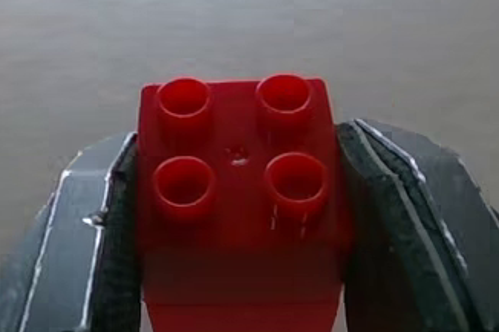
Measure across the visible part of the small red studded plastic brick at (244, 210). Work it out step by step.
Real span ≈ 2.8 cm
Endpoints: (138, 212), (347, 209)
Apparent span = √((347 − 138)² + (212 − 209)²) = 209 px
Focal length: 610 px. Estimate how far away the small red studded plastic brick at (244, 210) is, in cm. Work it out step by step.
Distance from the camera = focal length × real span ÷ apparent span = 610 × 2.8 ÷ 209 = 8.2 cm
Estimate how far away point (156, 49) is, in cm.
20.6
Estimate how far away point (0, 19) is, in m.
0.235
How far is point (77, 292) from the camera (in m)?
0.061
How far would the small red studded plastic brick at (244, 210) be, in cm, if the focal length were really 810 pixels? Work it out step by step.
Distance from the camera = focal length × real span ÷ apparent span = 810 × 2.8 ÷ 209 = 10.9 cm
